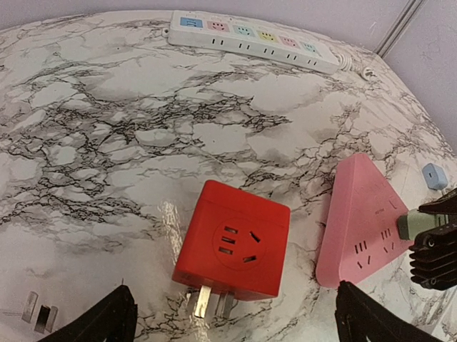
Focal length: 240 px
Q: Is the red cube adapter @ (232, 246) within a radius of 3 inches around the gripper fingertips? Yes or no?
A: yes
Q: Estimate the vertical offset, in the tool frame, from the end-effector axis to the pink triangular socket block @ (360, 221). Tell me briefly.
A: Go 1.1 inches down.
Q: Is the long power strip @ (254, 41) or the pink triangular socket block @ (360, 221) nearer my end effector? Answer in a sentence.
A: Comparing distances from the fingertips to the long power strip @ (254, 41) and to the pink triangular socket block @ (360, 221), the shorter one belongs to the pink triangular socket block.
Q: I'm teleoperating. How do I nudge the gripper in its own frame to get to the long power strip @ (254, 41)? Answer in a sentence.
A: It's 1.2 inches right, 5.4 inches up and 12.7 inches forward in the gripper's frame.
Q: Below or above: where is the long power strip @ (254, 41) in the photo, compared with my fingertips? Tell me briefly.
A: In the photo, the long power strip @ (254, 41) is above the fingertips.
